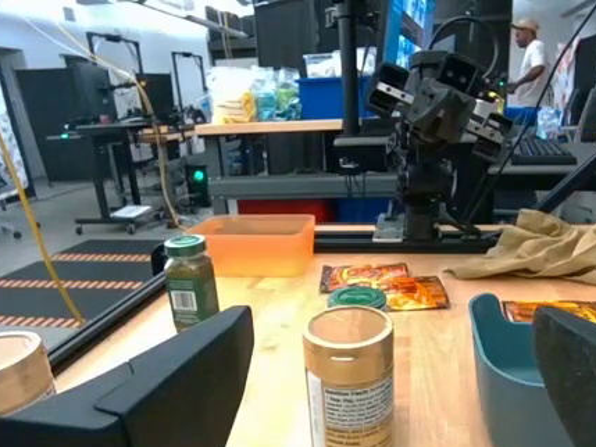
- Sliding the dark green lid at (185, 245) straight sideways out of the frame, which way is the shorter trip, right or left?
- Left
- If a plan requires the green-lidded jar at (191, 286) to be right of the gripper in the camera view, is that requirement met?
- No
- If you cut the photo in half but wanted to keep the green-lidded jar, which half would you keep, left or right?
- Left
